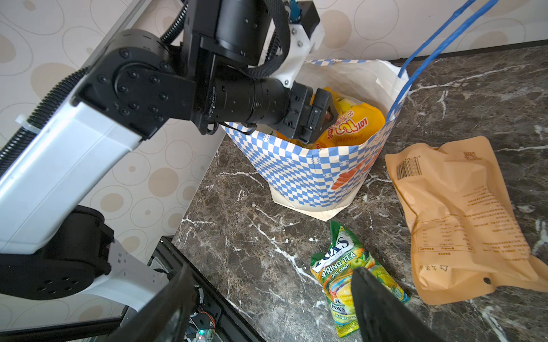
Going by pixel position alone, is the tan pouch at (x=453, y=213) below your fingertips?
No.
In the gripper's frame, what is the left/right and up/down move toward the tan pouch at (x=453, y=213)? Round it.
You'd move 28 cm right and 10 cm down.
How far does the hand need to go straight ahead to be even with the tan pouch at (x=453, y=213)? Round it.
17 cm more.
